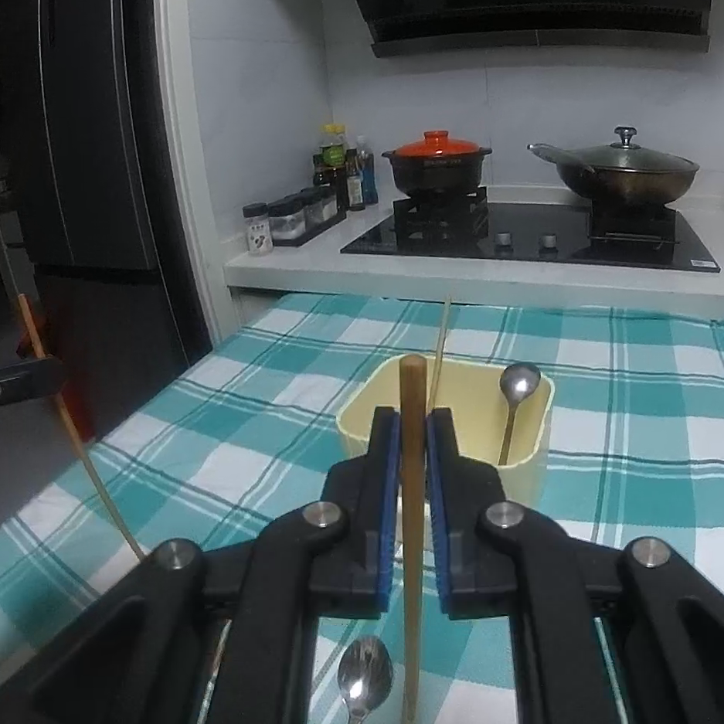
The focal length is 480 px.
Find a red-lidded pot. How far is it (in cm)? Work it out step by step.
Pixel: (436, 162)
Endpoints: (390, 166), (482, 162)
Span in pixels = √((482 - 390)² + (166 - 162)²) = 92 px
Actual span ≈ 20.5 cm
Depth = focal length · actual span / span in pixels = 480 · 20.5 / 92 = 107.0 cm
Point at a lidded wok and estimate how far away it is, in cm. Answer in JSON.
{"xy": [625, 170], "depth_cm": 78.3}
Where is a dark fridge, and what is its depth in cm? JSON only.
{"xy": [78, 147], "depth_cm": 95.7}
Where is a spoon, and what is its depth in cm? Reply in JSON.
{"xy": [518, 382], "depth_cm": 39.3}
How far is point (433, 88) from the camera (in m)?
1.24
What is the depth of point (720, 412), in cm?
47.3
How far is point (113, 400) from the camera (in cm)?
135.1
